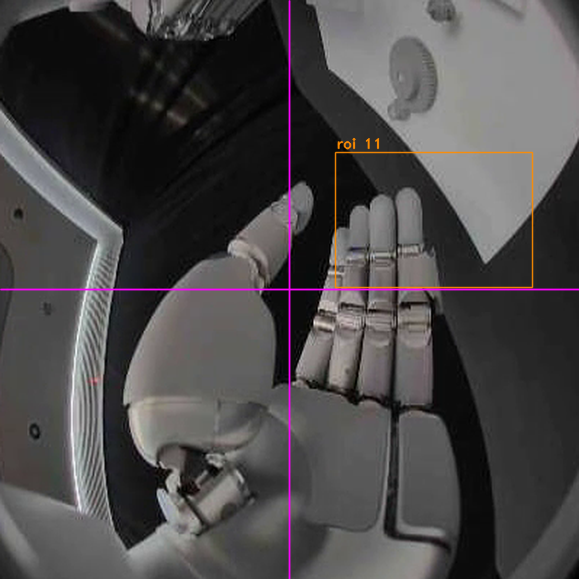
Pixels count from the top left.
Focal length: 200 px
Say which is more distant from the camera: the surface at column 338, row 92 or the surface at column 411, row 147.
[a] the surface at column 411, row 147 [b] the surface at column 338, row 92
b
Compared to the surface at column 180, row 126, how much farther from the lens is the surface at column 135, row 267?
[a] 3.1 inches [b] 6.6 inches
b
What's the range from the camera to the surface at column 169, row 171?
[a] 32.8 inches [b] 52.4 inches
b
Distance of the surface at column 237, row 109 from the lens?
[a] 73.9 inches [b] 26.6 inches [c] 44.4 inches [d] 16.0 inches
c
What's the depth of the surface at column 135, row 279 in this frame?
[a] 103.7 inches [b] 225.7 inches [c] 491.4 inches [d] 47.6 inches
d
